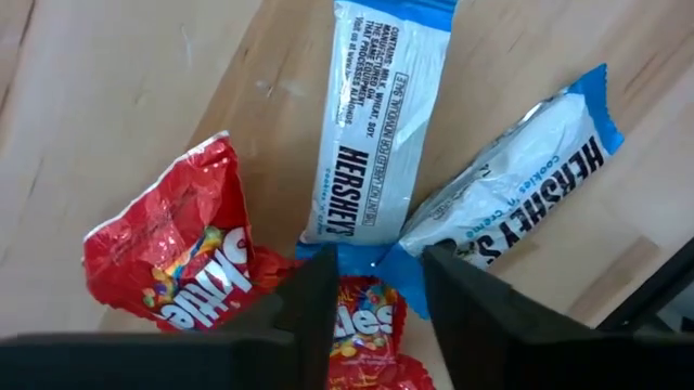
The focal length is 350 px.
Sorting by position in the frame with the highest in the image listed first, which of the red packet at pixel (363, 324) or the blue-and-white bar comes first? the blue-and-white bar
Which of the red packet at pixel (363, 324) or the blue-and-white bar leaves more empty space between itself and the top of the image? the red packet
